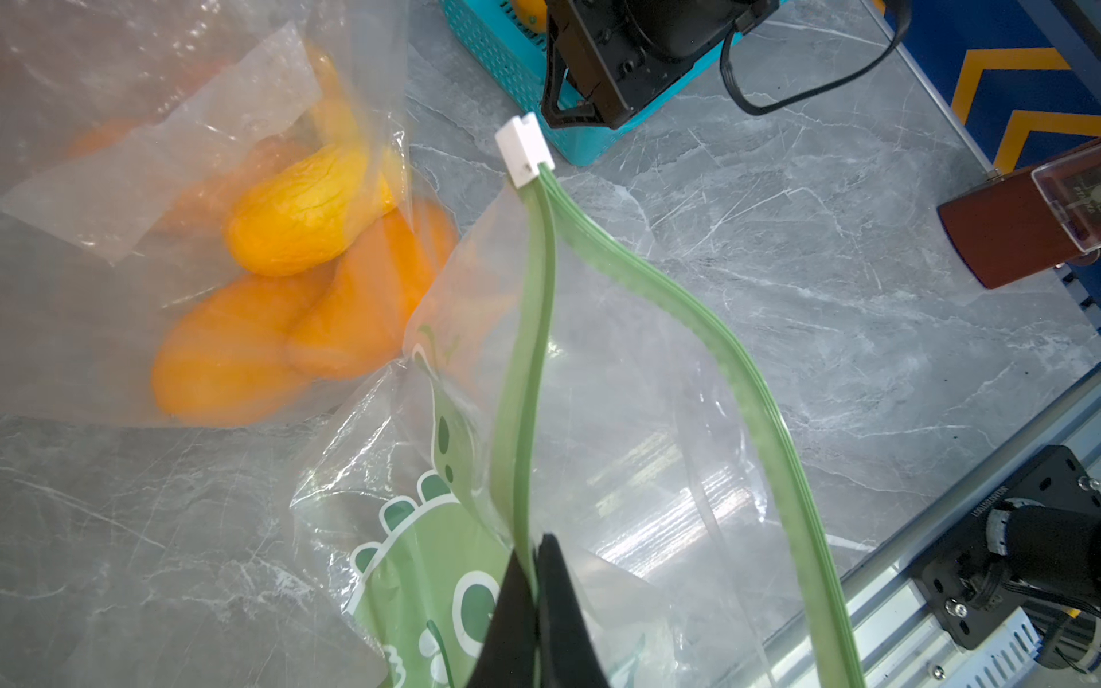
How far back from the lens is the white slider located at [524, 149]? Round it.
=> 11 cm.
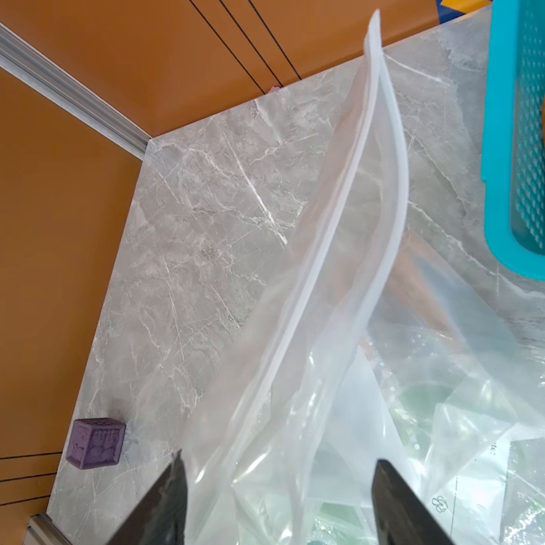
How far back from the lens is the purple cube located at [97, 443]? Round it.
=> 48 cm.
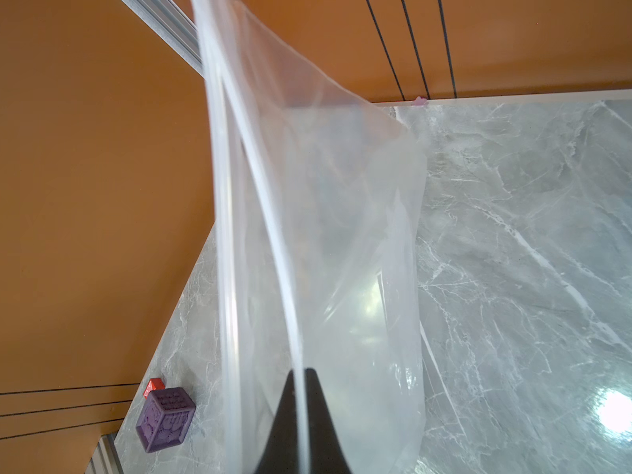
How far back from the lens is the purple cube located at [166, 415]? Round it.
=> 39 cm.
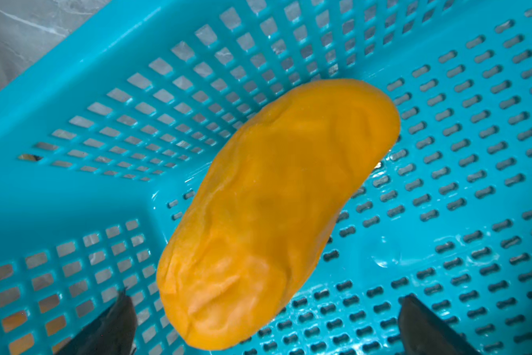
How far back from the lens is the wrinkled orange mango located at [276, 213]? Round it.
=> 12 cm.
